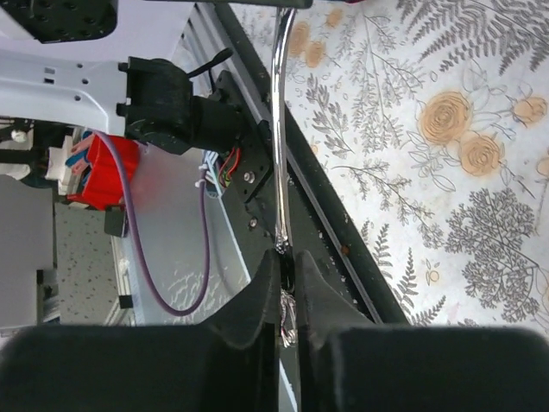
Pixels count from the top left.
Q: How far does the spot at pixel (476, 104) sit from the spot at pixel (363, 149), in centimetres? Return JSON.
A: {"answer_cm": 10.0}
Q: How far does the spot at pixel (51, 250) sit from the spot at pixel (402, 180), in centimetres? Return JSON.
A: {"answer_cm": 230.8}
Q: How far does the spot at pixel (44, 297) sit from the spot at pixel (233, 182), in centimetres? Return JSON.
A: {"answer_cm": 200.8}
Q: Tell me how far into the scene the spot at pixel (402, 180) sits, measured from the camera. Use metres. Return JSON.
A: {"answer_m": 0.294}
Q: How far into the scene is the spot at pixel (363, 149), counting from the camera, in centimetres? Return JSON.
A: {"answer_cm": 32.9}
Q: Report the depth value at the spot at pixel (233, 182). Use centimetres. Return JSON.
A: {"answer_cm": 48.1}
